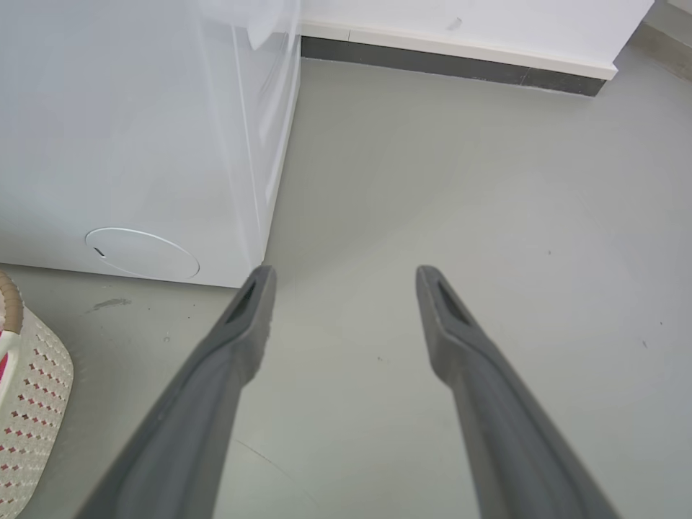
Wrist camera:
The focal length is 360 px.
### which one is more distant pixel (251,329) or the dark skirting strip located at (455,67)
the dark skirting strip located at (455,67)

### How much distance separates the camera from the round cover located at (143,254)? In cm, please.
37.2 cm

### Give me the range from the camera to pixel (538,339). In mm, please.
479 mm

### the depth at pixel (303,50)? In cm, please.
77.9 cm

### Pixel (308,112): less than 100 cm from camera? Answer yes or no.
yes

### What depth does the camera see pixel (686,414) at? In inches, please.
17.4 in

